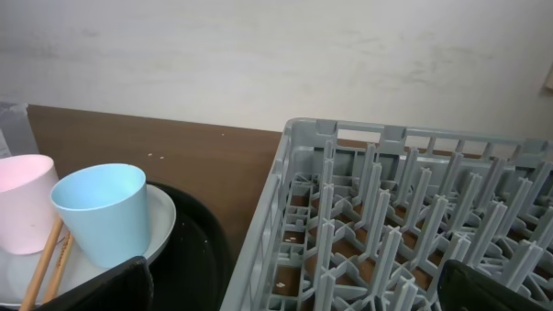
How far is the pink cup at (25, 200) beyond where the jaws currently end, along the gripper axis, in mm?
162
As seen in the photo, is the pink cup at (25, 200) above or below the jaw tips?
above
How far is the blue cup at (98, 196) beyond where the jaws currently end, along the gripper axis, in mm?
191
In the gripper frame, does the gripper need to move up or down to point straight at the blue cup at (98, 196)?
down
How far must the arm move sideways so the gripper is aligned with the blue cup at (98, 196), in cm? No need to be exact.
left: 20
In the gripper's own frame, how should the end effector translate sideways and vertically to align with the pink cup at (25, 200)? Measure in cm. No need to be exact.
left: 25, then down: 7
